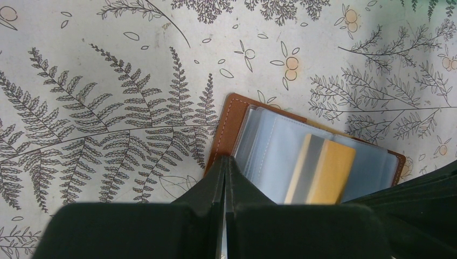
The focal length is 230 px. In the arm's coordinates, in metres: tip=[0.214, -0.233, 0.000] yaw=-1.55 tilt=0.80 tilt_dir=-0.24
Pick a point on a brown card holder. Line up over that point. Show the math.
Brown card holder: at (237, 104)
Going straight down, the gripper lands at: (224, 159)
Error right in the picture ≈ 0.009 m
Error up in the picture ≈ 0.037 m
Picture right, in the arm's axes = (cos(yaw), sin(yaw)) = (cos(-1.55), sin(-1.55)) = (0.021, -1.000)
Picture up, in the arm's axes = (-sin(yaw), cos(yaw)) = (1.000, 0.021)
Move = error right × picture right + error up × picture up = 0.009 × (0.021, -1.000) + 0.037 × (1.000, 0.021) = (0.037, -0.008) m
Target = tip + move = (0.214, -0.233) + (0.037, -0.008) = (0.251, -0.241) m
Distance to move = √(0.037² + (-0.008)²) = 0.038 m
Lined up before the move (within 0.02 m)? 0.038 ≥ 0.02, so no
